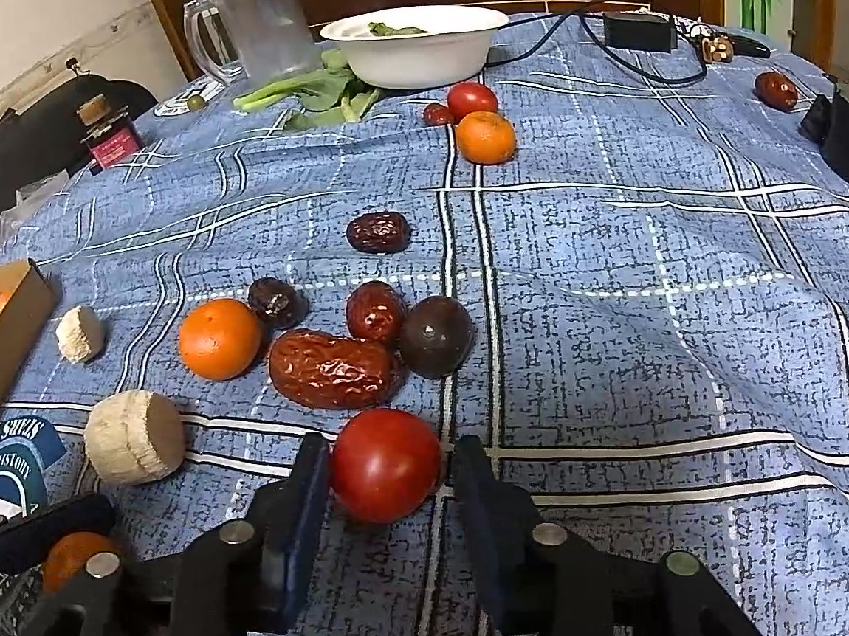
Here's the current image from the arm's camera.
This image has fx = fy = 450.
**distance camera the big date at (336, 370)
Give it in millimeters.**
140

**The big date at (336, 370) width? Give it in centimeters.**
2.4

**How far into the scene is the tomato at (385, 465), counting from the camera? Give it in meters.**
0.109

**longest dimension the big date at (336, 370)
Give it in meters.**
0.044

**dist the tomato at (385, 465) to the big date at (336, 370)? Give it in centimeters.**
4.1

